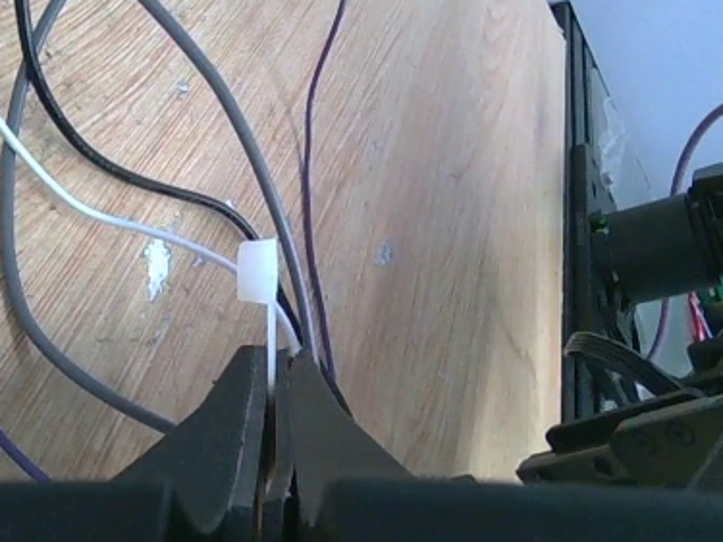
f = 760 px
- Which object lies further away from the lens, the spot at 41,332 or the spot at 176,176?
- The spot at 176,176
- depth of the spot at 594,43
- Approximately 75.0 centimeters
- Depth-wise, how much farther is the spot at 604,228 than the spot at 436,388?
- Approximately 22.2 centimeters
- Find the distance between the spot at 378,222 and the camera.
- Approximately 28.1 centimeters
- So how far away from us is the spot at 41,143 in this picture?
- Approximately 15.4 centimeters
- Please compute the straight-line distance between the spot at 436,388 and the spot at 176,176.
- Approximately 14.0 centimeters
